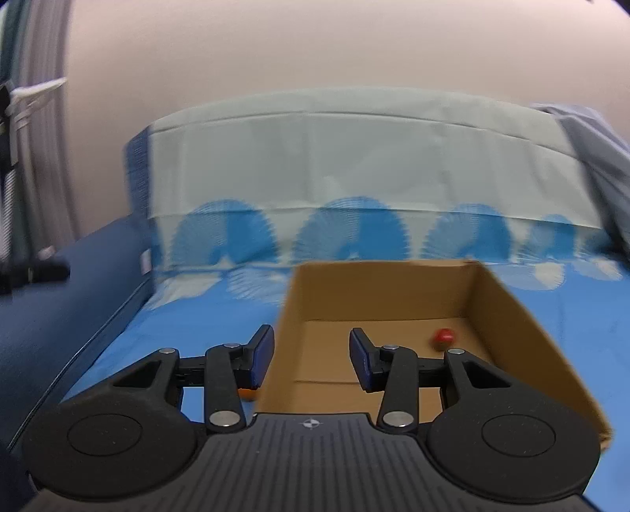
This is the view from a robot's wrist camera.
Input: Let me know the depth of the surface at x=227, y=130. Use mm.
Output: About 620mm
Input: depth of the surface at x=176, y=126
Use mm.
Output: About 623mm
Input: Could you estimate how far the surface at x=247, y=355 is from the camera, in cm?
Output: About 9.5cm
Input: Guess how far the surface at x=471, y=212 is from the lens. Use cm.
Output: About 64.4cm
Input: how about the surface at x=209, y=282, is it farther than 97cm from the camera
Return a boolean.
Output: False
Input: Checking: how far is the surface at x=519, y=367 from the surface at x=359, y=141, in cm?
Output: About 55.3cm
